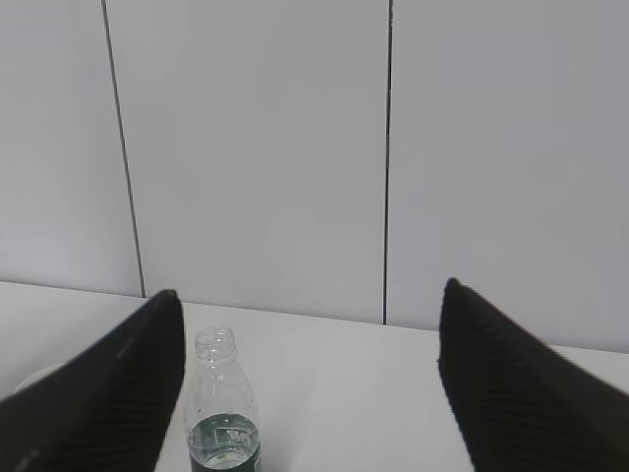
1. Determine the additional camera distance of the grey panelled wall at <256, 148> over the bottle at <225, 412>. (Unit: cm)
31 cm
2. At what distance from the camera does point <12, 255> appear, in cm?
88 cm
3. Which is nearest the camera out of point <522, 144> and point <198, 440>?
point <198, 440>
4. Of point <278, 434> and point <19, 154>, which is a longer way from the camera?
point <19, 154>
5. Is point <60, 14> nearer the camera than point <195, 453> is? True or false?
false
